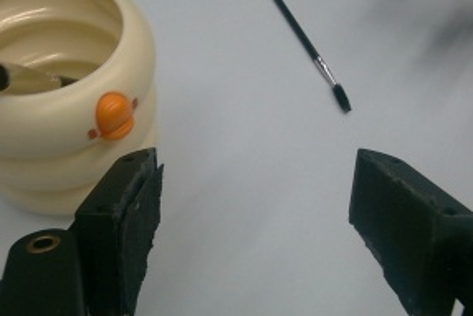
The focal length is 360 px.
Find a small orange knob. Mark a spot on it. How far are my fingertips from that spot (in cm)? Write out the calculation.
Where the fingertips would meet: at (257, 172), depth ≈ 11.2 cm
Small orange knob: at (114, 106), depth ≈ 14.2 cm
Ahead = object depth - fingertip depth = 14.2 - 11.2 = 3.0 cm
Right of the fingertips ≈ -5.4 cm
Down from the fingertips ≈ -2.4 cm
Distance = √(ahead² + right² + down²) = √(3.0² + (-5.4)² + (-2.4)²) = 6.6 cm
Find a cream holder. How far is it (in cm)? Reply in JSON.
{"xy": [43, 15], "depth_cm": 19.0}
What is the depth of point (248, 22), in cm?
32.1
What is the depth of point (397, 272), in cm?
8.1
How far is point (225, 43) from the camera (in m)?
0.30
